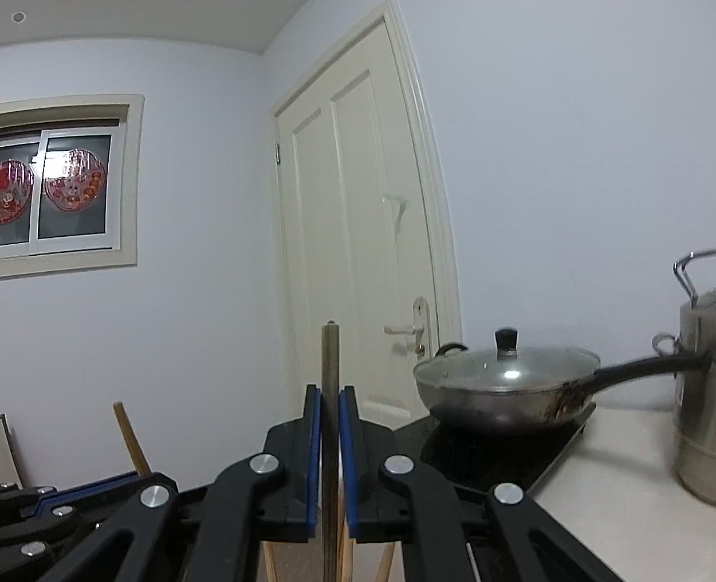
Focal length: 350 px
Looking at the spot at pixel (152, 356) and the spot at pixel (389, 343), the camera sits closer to the spot at pixel (389, 343).
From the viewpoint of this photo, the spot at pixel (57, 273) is 1.06 metres away.
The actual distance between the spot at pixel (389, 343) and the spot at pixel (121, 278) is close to 1.10 metres.
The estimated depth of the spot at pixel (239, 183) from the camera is 1.58 metres.
